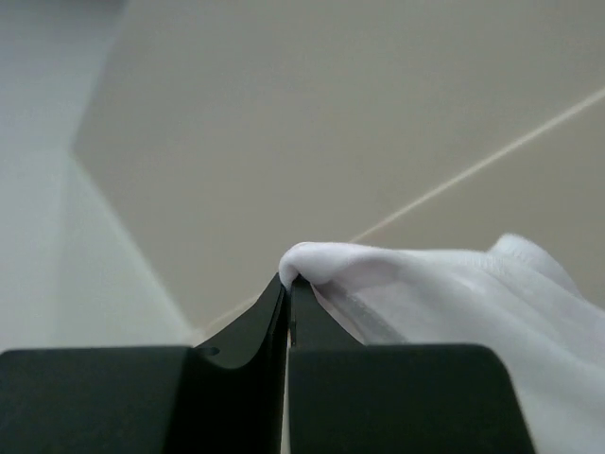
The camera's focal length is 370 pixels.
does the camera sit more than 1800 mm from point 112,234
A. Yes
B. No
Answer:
B
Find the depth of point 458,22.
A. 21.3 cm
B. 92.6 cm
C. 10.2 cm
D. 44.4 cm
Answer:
D
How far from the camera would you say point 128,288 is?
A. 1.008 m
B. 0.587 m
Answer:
A
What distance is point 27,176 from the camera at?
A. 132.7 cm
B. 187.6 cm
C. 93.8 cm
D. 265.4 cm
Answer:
C
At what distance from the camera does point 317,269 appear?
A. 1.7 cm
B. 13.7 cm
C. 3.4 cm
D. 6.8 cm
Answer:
B
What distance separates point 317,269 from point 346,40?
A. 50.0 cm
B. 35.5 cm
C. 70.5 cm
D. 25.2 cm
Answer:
A
